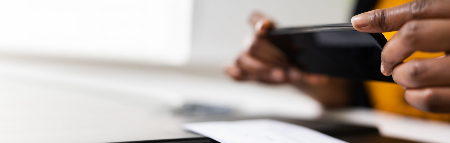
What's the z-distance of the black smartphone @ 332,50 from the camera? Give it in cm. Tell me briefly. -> Somewhere near 42.2 cm.
